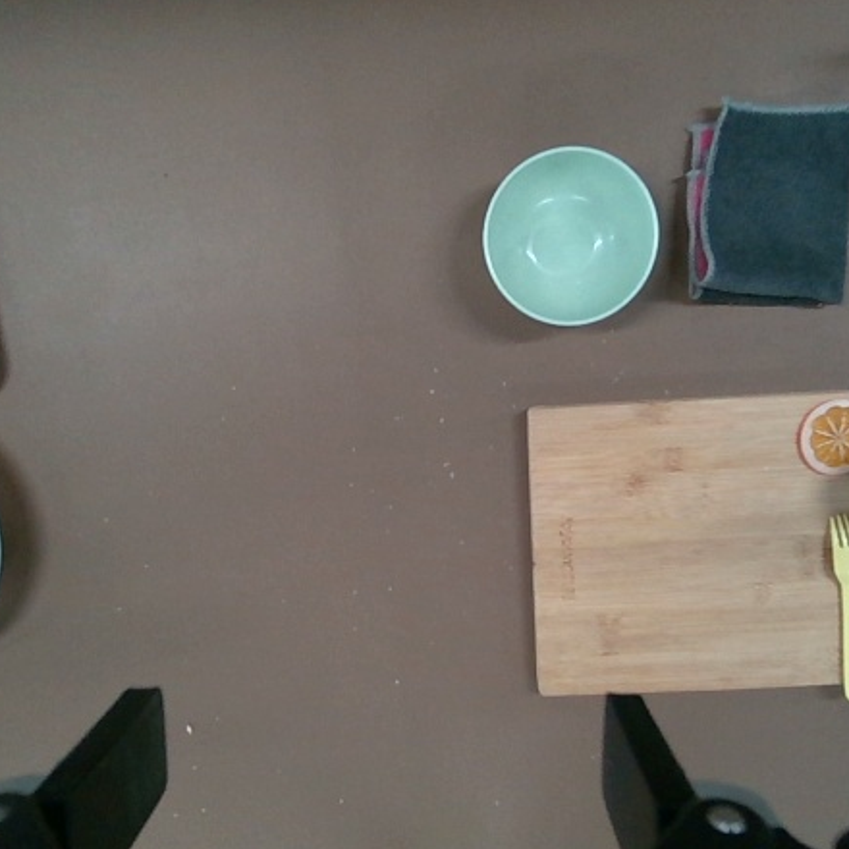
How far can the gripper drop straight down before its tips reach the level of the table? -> About 43.5 centimeters
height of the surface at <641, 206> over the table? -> About 4.7 centimeters
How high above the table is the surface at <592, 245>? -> About 1.7 centimeters
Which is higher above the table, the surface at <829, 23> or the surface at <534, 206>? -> The surface at <534, 206>
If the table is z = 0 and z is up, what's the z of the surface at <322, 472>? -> About 0.0 centimeters
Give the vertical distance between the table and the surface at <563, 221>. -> About 1.7 centimeters
